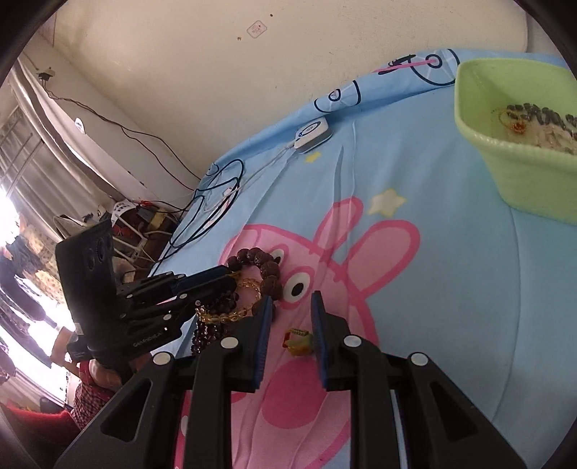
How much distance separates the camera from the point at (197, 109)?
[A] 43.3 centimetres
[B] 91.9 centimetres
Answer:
[A] 43.3 centimetres
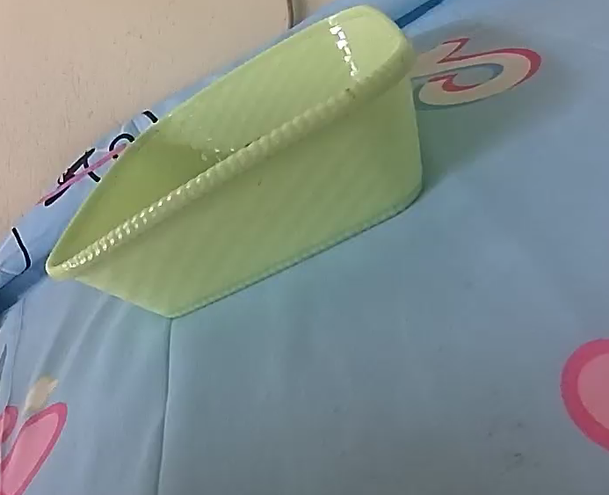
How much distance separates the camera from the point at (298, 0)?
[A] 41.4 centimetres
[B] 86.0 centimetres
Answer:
[A] 41.4 centimetres
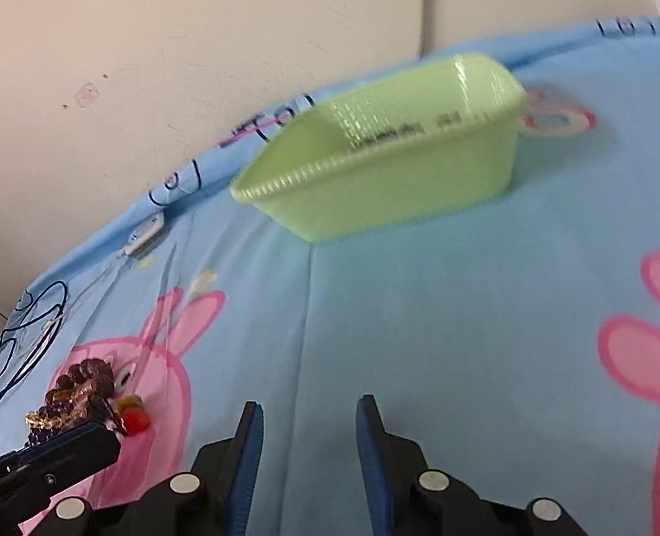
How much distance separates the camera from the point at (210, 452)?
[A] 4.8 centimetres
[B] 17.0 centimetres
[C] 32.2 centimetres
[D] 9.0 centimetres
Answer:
[D] 9.0 centimetres
